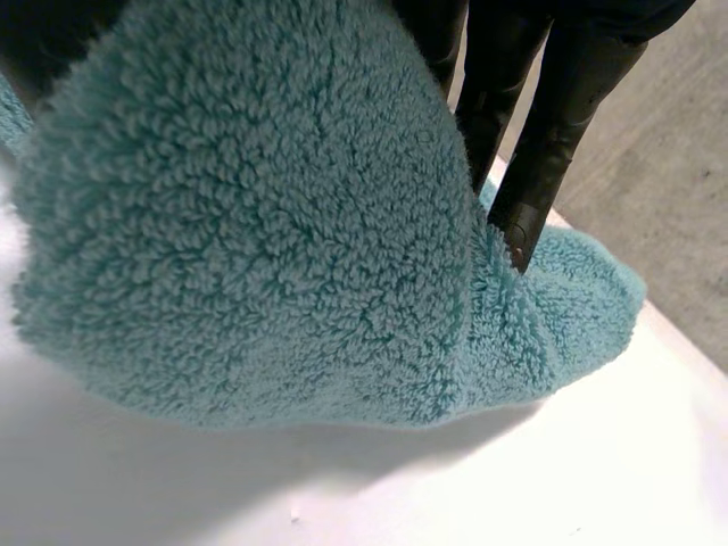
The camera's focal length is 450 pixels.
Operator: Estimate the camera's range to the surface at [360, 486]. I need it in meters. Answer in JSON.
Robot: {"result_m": 0.122}
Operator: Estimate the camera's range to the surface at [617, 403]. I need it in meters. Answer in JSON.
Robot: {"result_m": 0.263}
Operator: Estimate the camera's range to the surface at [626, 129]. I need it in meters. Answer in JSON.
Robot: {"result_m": 0.593}
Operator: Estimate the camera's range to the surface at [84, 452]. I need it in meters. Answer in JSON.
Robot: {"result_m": 0.091}
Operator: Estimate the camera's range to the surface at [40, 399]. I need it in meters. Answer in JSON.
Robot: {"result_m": 0.093}
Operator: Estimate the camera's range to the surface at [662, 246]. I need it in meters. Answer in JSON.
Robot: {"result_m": 0.575}
